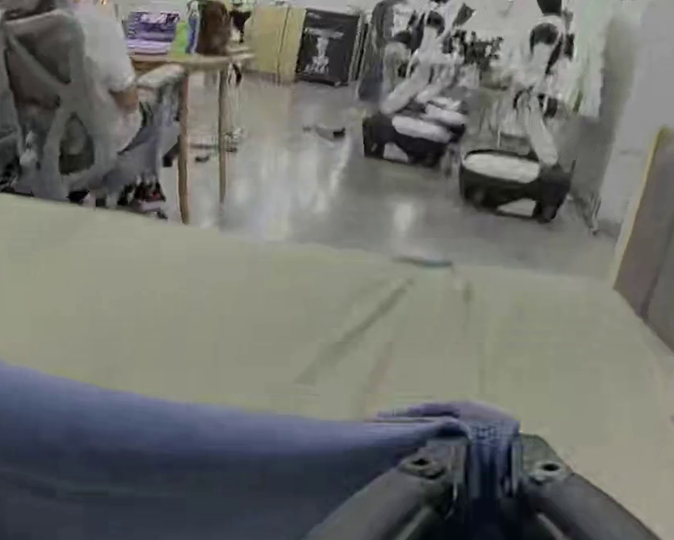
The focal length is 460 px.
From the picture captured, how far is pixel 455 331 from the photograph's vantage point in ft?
2.334

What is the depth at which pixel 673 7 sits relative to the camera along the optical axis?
1.949 meters

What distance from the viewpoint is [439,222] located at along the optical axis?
2.624 meters

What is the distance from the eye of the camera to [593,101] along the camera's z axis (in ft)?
9.225

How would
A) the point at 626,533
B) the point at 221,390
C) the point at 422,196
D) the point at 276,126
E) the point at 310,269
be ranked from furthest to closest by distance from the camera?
the point at 276,126 → the point at 422,196 → the point at 310,269 → the point at 221,390 → the point at 626,533

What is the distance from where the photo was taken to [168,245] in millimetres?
888

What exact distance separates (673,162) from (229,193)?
241.0 centimetres

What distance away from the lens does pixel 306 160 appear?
352.0 centimetres

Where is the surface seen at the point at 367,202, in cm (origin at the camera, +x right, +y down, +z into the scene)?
(18.1, -40.7, 280.7)

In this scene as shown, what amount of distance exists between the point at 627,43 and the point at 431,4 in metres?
1.544

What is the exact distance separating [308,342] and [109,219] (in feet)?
1.925

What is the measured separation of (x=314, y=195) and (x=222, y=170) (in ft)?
1.984

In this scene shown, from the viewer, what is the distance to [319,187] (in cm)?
299.5

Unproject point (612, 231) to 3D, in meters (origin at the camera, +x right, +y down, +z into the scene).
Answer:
(1.817, -0.246, 2.675)

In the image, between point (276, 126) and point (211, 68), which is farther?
point (276, 126)

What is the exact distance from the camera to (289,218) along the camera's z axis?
250.9cm

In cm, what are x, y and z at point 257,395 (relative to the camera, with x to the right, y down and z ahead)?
(-10.3, 15.0, 56.1)

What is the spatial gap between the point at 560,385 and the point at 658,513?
244 millimetres

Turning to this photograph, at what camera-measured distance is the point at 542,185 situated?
2.561 meters

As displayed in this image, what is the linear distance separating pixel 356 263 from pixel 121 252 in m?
0.456

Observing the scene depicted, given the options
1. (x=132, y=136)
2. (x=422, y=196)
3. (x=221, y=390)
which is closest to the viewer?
(x=221, y=390)

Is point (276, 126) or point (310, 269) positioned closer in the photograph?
point (310, 269)

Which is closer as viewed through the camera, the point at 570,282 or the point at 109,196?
the point at 570,282
